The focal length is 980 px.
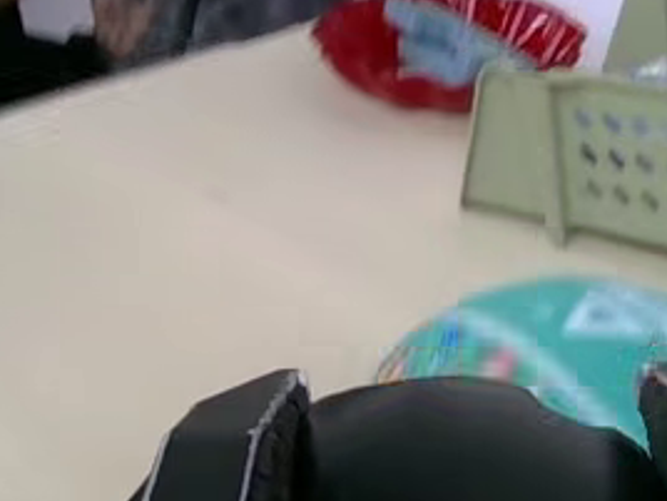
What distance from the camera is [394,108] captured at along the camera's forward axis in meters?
0.838

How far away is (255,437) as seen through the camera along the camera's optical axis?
0.246ft

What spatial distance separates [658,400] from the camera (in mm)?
87

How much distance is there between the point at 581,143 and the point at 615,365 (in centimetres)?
34.3

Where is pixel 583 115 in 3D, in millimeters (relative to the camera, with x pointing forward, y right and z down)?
(596, 152, -81)

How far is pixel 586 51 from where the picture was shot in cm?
97.5

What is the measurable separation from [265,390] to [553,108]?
54.3cm

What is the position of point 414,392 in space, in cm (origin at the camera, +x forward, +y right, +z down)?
(9.2, 0.8, 1.4)

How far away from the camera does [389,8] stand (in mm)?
928

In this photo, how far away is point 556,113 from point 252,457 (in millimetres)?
558

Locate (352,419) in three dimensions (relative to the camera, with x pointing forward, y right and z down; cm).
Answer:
(8.9, 0.2, 1.6)

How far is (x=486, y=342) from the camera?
306 mm

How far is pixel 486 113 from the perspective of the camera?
63.9cm

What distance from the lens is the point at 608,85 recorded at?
581 millimetres

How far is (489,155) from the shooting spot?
652mm
